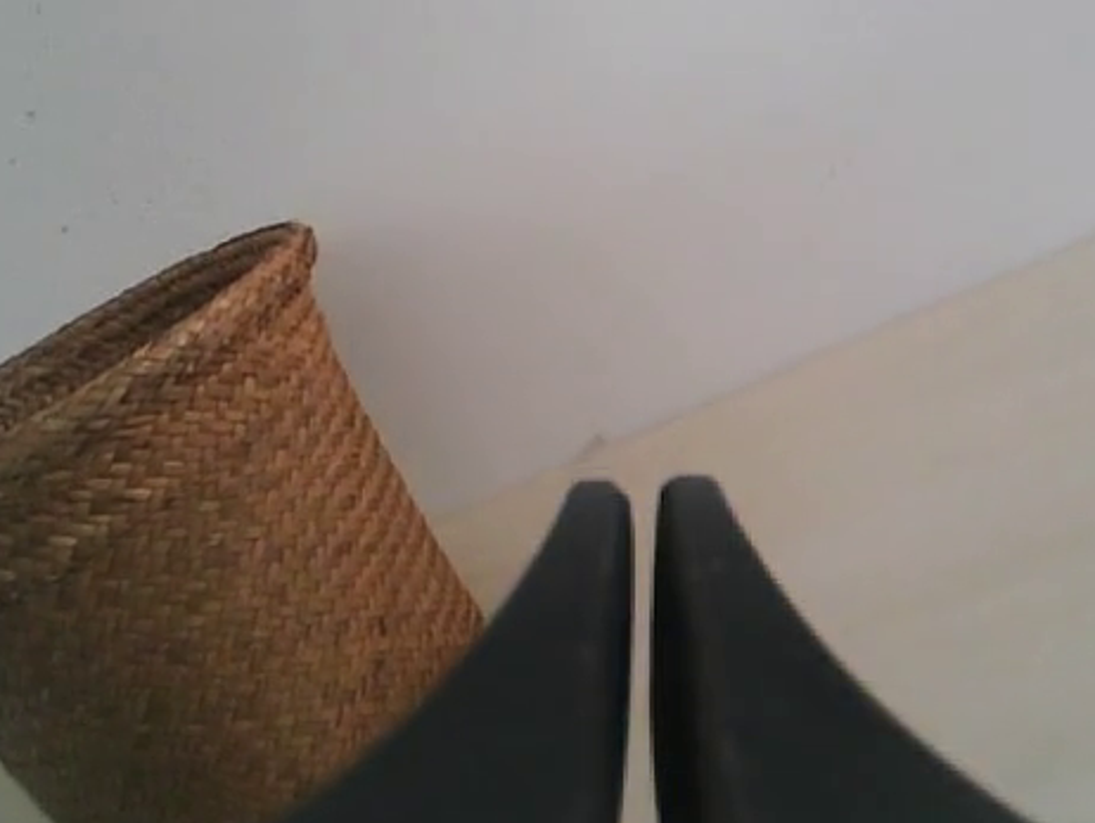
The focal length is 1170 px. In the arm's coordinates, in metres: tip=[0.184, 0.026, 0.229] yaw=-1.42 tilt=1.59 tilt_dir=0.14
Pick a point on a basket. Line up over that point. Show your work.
Basket: at (152, 560)
Going straight down, the gripper lands: below the image
Error right in the image ≈ -0.269 m
Error up in the image ≈ 0.305 m
Image right, in the arm's axes = (cos(yaw), sin(yaw)) = (cos(-1.42), sin(-1.42)) = (0.150, -0.989)
Image up, in the arm's axes = (-sin(yaw), cos(yaw)) = (0.989, 0.150)
Move = error right × image right + error up × image up = -0.269 × (0.150, -0.989) + 0.305 × (0.989, 0.150) = (0.261, 0.312) m
New position = tip + move = (0.184, 0.026) + (0.261, 0.312) = (0.445, 0.338) m
Distance to move = √(0.261² + 0.312²) = 0.407 m
Lined up already (within 0.02 m)? 0.407 ≥ 0.02, so no
